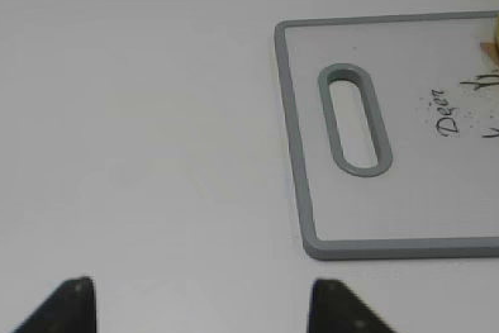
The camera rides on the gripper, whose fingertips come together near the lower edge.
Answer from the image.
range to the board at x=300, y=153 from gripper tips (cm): 32.5
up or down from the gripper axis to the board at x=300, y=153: down
